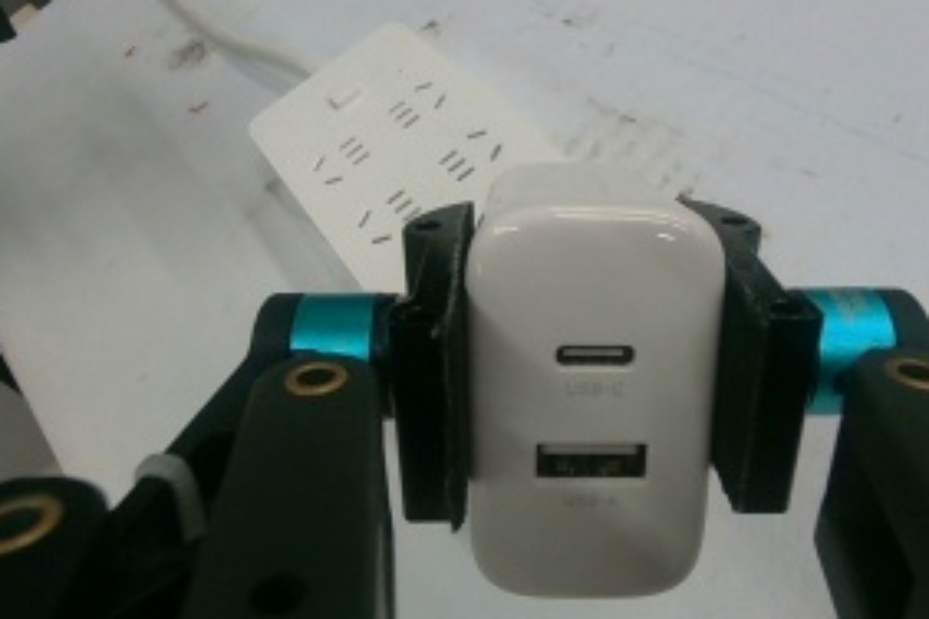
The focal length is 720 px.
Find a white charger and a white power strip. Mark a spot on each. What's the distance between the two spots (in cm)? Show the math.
White charger: at (597, 261), depth ~ 9.2 cm
White power strip: at (387, 139), depth ~ 28.8 cm
Gap in the image plane ~ 8.7 cm
Depth gap = 28.8 - 9.2 = 19.6 cm
Total distance = sqrt(gap in the image plane**2 + depth gap**2) = sqrt(8.7**2 + 19.6**2) = 21.4 cm
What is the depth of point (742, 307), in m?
0.089
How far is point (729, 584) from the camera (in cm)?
19.7
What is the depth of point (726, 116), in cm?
28.3
